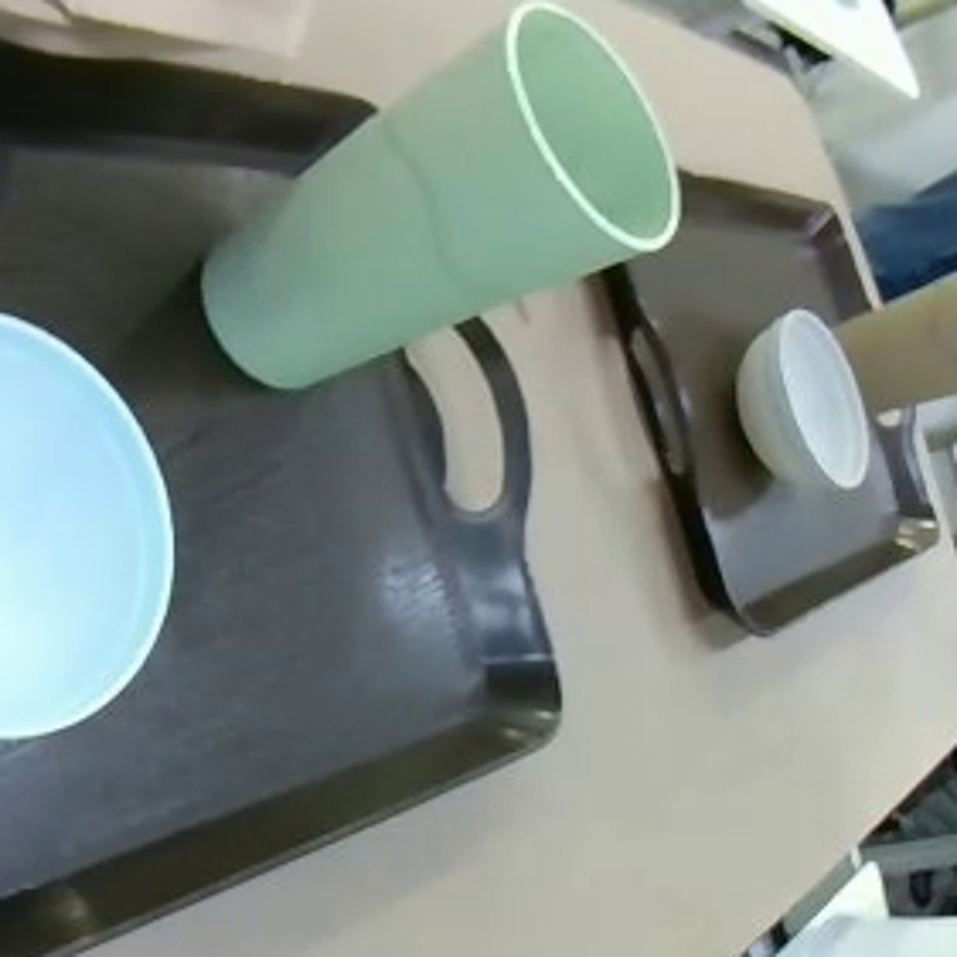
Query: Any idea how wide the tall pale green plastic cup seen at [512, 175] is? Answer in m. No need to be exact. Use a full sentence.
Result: The tall pale green plastic cup seen at [512, 175] is approximately 0.07 m in width.
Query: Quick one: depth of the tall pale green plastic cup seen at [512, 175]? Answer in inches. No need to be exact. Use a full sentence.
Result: Relative to the camera, the tall pale green plastic cup seen at [512, 175] sits at a depth of 13 in.
